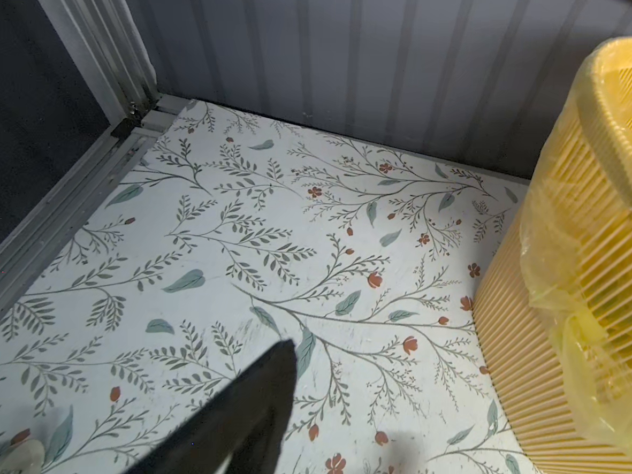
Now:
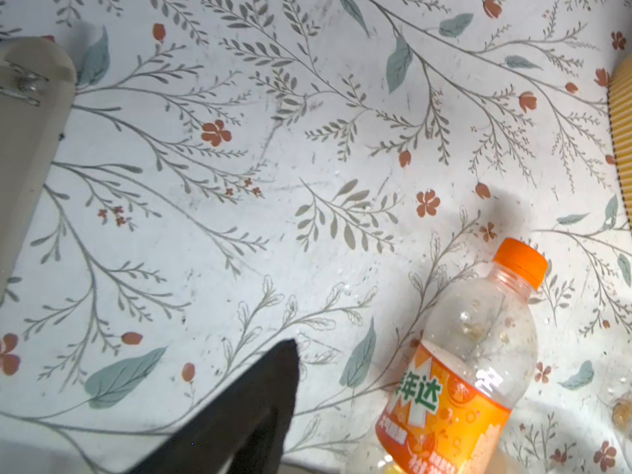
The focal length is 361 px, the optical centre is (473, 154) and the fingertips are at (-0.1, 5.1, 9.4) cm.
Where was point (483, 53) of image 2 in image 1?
[371, 318]
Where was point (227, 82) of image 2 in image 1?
[167, 417]
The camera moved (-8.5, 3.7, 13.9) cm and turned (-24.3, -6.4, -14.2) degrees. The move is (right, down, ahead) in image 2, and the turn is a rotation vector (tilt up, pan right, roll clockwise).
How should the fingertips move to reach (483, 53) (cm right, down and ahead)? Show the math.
Match in image 1: (371, 318)
Lens distortion: small, but non-square pixels can throw off triangulation
Depth ≈ 27.1 cm
Right of the camera ≈ 0.8 cm
Down from the camera ≈ -7.1 cm
Offset = (right, down, depth) − fingertips = (0.8, -7.1, 27.1) − (-0.1, 5.1, 9.4) = (0.9, -12.2, 17.7) cm
Would closing now pinch that exact spot? no
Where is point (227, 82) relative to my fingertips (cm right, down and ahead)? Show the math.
Match in image 1: (167, 417)
Lens distortion: small, but non-square pixels can throw off triangulation
Depth ≈ 21.4 cm
Right of the camera ≈ -14.6 cm
Down from the camera ≈ -4.0 cm
Offset = (right, down, depth) − fingertips = (-14.6, -4.0, 21.4) − (-0.1, 5.1, 9.4) = (-14.5, -9.1, 12.0) cm
Would closing now pinch that exact spot? no
